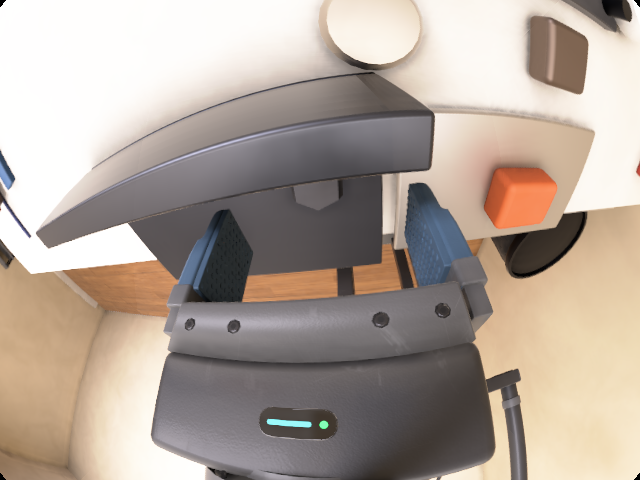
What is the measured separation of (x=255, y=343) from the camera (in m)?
0.061

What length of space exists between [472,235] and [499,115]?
12.0cm

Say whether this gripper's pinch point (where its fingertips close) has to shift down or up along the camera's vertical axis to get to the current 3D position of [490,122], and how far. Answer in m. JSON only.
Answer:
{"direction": "up", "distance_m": 0.071}

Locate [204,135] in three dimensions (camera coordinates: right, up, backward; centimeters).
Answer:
(-4.1, 3.7, -7.3)

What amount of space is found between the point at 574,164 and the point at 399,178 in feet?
0.637

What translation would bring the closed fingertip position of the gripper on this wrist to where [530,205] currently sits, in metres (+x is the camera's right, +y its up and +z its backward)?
(0.163, 0.017, -0.002)

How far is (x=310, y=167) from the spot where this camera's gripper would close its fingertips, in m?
0.065

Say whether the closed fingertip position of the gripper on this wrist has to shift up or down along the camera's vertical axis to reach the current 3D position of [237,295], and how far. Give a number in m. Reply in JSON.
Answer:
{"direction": "down", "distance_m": 0.040}

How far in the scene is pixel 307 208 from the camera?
18.9 centimetres

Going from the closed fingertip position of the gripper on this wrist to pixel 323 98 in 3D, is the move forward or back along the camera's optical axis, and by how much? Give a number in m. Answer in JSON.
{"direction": "back", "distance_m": 0.056}

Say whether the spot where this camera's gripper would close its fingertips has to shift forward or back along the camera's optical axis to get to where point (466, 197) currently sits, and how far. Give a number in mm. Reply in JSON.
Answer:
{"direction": "forward", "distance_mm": 38}

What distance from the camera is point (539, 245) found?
1.592 ft

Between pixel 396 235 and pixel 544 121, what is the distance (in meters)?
0.167

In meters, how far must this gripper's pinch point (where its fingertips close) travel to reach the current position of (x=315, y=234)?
0.079

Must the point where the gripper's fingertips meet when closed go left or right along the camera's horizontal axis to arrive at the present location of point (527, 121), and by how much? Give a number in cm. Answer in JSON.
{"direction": "right", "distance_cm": 15.3}

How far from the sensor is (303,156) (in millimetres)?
64

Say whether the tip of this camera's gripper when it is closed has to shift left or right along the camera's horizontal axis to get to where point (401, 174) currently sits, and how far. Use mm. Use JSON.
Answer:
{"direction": "right", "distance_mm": 57}

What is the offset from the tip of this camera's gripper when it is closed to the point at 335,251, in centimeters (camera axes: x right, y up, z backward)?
(1.4, -2.1, -9.5)

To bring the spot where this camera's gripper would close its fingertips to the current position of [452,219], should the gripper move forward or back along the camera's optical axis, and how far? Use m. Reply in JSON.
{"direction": "back", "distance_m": 0.043}

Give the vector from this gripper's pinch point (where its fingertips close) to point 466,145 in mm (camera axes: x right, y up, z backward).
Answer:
(102, 56, -5)
